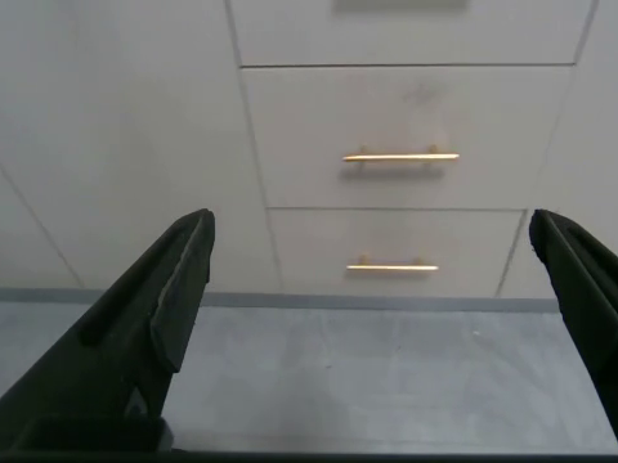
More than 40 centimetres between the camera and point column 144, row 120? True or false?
true
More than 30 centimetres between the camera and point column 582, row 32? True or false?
true
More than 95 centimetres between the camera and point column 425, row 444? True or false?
false
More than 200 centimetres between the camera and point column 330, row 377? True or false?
false
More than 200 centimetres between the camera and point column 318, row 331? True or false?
false
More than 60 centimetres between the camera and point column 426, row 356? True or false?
true
